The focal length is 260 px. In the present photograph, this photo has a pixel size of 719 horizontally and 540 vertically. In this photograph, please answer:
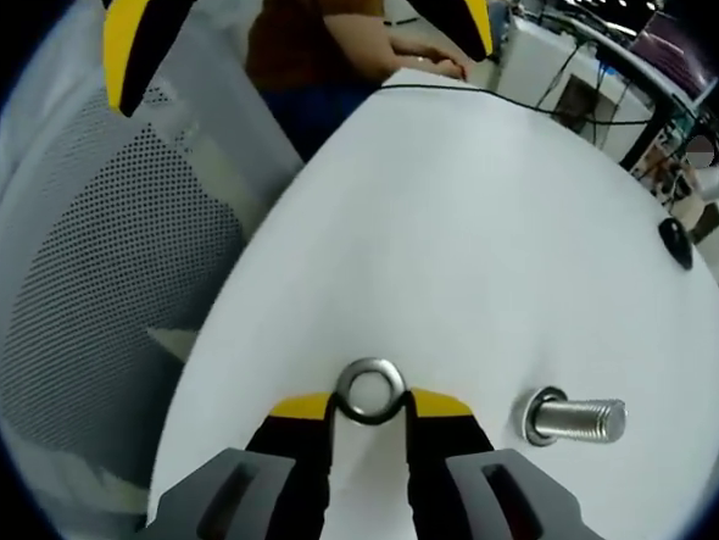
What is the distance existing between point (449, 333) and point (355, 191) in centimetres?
11.3

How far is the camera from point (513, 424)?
0.354ft

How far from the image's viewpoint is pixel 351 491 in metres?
0.099

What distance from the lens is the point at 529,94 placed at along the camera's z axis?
1257 millimetres

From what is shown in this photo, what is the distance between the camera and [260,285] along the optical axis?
152mm

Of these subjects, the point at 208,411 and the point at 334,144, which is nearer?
the point at 208,411

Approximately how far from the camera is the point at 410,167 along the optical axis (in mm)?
187

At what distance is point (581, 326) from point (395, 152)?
19.5cm

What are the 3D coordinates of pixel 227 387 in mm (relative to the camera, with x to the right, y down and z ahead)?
(-78, 68, 126)

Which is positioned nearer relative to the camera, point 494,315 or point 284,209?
point 494,315

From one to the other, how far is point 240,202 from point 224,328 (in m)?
0.098

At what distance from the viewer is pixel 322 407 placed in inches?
3.46

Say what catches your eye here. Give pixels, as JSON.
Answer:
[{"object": "upright bolt", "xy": [570, 418]}]

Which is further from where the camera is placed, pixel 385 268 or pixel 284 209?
pixel 284 209

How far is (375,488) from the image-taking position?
0.099 m

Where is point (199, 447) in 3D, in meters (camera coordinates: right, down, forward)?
(-0.099, 0.108, 0.108)

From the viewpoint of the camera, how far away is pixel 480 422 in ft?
0.366

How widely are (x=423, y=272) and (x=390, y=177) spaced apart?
0.079 meters
